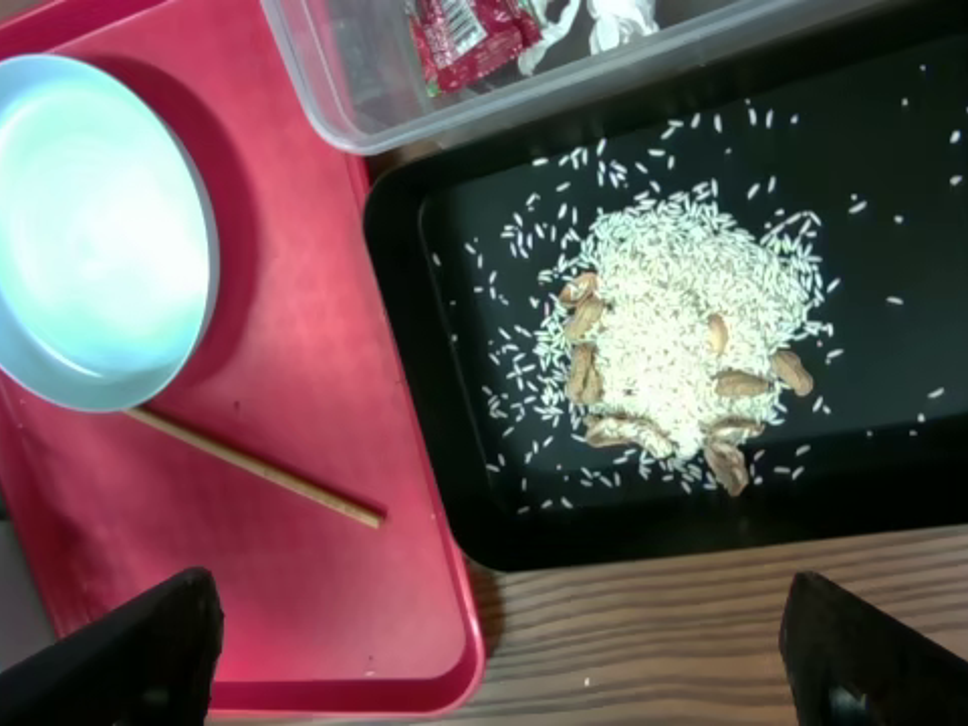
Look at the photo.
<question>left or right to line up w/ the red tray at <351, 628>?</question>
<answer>Left, judging by the image.</answer>
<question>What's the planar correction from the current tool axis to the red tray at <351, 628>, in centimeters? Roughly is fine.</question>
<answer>The gripper should go 9 centimeters left and 23 centimeters down.</answer>
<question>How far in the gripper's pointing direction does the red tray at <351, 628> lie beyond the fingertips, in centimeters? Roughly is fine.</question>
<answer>Approx. 21 centimeters.</answer>
